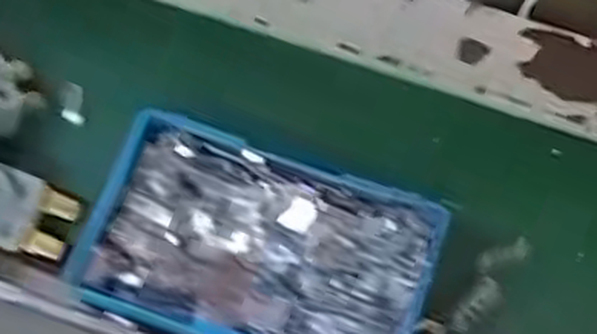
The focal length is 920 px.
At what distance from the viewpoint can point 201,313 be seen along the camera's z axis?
0.322 meters

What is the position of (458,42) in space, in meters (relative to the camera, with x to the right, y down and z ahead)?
(0.063, -0.049, 0.359)

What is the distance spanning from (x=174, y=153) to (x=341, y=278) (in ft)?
0.243

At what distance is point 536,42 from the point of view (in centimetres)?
35.7

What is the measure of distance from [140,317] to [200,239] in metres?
0.034

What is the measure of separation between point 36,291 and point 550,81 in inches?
8.03

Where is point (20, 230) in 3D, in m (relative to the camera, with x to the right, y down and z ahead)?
(-0.096, 0.022, 0.329)

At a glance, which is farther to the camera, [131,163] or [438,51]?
[438,51]

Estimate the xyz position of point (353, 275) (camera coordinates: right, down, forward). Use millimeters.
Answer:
(20, 38, 325)

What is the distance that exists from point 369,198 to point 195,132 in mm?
66

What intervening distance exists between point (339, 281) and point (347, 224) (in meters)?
0.021

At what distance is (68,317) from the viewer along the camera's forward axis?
1.034 feet

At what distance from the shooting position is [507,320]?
327mm

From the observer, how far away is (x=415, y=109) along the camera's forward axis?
0.410 metres

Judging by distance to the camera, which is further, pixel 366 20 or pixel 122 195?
pixel 366 20

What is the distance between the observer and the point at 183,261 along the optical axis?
0.326 meters

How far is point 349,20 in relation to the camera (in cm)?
36.1

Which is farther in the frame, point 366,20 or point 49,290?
point 366,20

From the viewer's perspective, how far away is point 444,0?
1.193ft

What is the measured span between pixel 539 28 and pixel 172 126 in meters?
0.148

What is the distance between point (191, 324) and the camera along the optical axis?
0.321 m
